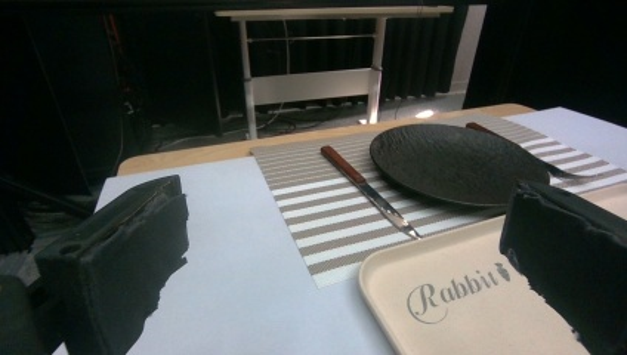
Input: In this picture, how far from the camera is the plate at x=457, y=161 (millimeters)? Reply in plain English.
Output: In this image, the depth of the plate at x=457, y=161 is roughly 419 millimeters.
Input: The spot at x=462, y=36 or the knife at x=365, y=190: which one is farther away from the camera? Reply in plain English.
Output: Seen from the camera, of the spot at x=462, y=36 and the knife at x=365, y=190 the further one is the spot at x=462, y=36.
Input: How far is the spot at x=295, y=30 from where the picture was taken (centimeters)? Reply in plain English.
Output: Measured from the camera, the spot at x=295, y=30 is 195.3 centimeters away.
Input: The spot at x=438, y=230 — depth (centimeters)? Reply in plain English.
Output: From the viewpoint of this photo, the spot at x=438, y=230 is 31.7 centimeters away.
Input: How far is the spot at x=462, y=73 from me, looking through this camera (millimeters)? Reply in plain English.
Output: The spot at x=462, y=73 has a depth from the camera of 2764 millimeters.
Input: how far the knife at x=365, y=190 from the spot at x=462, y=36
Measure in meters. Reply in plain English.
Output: In the real scene, the knife at x=365, y=190 and the spot at x=462, y=36 are separated by 2.747 meters, point to point.
